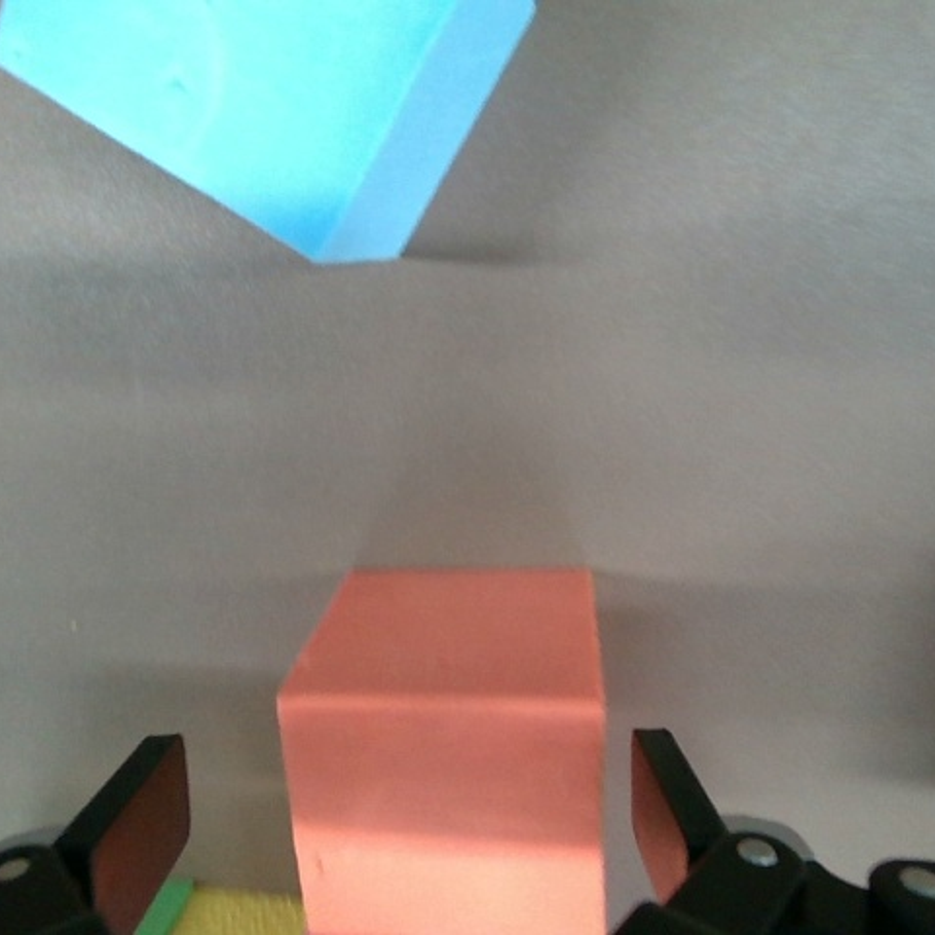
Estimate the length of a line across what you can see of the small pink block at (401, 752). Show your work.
Physical size ≈ 5.9 cm
Endpoints: (285, 752), (602, 752)
Apparent size = 602 − 285 = 317 px
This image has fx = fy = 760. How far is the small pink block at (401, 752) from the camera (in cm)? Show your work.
Depth = focal length × physical size / apparent size = 760 × 5.9 / 317 = 14.1 cm
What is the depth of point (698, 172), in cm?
16.1
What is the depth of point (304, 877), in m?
0.148
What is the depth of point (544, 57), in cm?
15.9
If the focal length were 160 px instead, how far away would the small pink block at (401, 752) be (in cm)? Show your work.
Depth = focal length × physical size / apparent size = 160 × 5.9 / 317 = 3.0 cm
